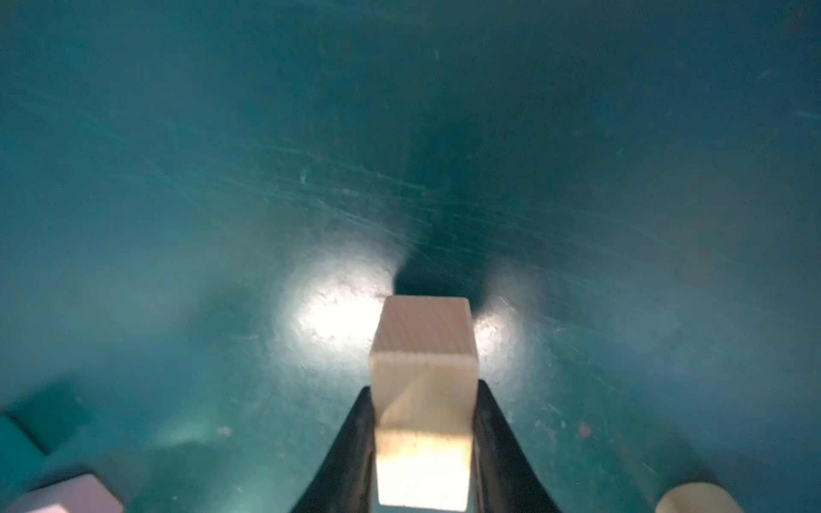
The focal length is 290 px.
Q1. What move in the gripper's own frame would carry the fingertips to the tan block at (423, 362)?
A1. Right by 0.1 in, then up by 1.1 in, then back by 0.4 in

